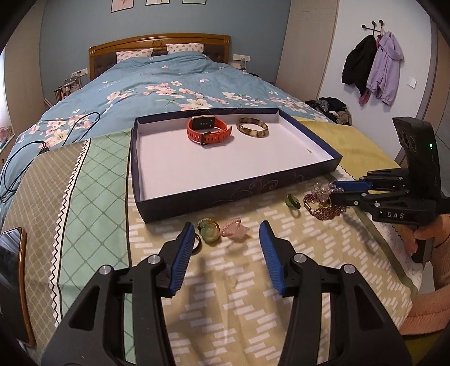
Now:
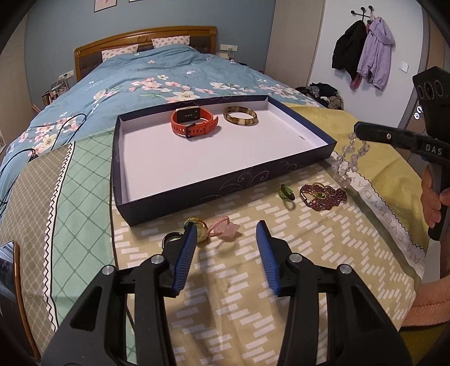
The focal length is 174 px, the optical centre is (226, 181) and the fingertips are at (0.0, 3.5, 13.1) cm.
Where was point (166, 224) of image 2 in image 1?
[180, 223]
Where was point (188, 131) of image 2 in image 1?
[203, 138]
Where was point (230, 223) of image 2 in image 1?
[241, 225]
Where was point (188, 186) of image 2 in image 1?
[203, 189]
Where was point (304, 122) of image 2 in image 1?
[313, 136]
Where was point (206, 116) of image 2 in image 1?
[220, 126]
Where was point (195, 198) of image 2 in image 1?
[209, 201]
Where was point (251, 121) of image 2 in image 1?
[263, 133]
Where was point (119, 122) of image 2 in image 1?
[136, 125]
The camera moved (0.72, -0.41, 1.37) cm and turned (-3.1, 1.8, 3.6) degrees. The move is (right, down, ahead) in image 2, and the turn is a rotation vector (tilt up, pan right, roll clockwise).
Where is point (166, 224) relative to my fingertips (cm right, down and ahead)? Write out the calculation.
In image 1: (180, 223)
Lens distortion: too large to triangulate
Depth by eye ≈ 14.5 cm
Right of the camera ≈ -5.4 cm
Down from the camera ≈ 3.8 cm
Offset = (right, down, depth) - fingertips = (-5.4, 3.8, 14.5) - (0.0, 3.5, 13.1) = (-5.4, 0.3, 1.4) cm
If I closed now, would that point be between the fingertips? no
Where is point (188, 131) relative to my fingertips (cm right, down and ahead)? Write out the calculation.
In image 1: (203, 138)
Lens distortion: small
Without the rotation = (203, 138) rotated by (3.1, -1.8, -3.6) degrees = (194, 129)
Disparity in x = 194 - 188 = 6 px, too small to triangulate
Depth by eye ≈ 23.1 cm
Right of the camera ≈ -5.3 cm
Down from the camera ≈ -7.0 cm
Offset = (right, down, depth) - fingertips = (-5.3, -7.0, 23.1) - (0.0, 3.5, 13.1) = (-5.3, -10.5, 10.0) cm
If I closed now, would that point be between the fingertips? no
